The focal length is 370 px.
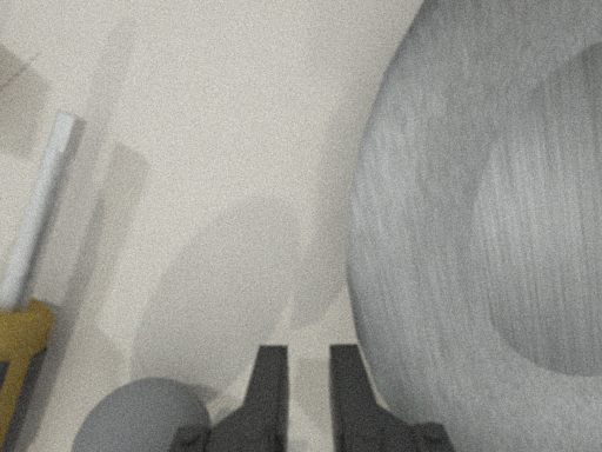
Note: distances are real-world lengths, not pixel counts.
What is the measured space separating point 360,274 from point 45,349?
0.10m

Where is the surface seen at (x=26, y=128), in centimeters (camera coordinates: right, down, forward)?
(-7.9, -2.8, 10.7)

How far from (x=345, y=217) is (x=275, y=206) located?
0.02 m

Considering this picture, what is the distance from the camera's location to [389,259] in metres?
0.12

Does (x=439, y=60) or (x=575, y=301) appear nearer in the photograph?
(x=439, y=60)

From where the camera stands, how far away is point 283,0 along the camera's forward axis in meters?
0.11

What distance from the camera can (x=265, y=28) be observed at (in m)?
0.11

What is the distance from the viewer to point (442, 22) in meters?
0.10

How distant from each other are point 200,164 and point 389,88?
60 millimetres

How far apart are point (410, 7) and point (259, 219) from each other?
0.269 ft

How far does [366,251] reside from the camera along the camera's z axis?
113 millimetres

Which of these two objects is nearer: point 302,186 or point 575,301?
point 302,186

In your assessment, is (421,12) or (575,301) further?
(575,301)

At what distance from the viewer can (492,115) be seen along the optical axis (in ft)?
0.40

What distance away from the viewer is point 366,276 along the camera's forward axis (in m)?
0.12

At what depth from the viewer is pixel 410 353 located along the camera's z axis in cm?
12.6

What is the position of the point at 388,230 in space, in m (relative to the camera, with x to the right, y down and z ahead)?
(0.027, 0.001, 0.115)

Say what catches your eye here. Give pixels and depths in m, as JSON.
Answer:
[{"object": "screwdriver", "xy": [15, 305], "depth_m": 0.102}, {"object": "ball", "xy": [140, 417], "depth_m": 0.100}]
